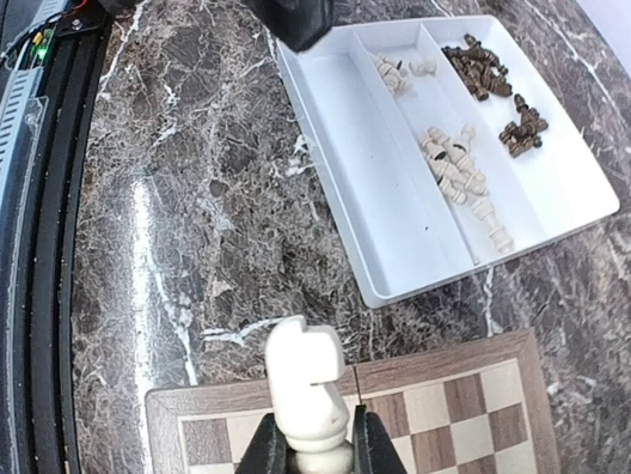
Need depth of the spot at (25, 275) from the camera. I'd say 28.9 centimeters.
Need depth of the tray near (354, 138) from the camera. I'd say 35.8 centimeters.
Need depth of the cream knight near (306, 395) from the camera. I'd say 7.6 centimeters.
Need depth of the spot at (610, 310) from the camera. I'd say 31.5 centimeters.
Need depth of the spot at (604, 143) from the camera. I'd say 39.2 centimeters.
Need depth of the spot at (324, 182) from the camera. I'd say 32.5 centimeters.
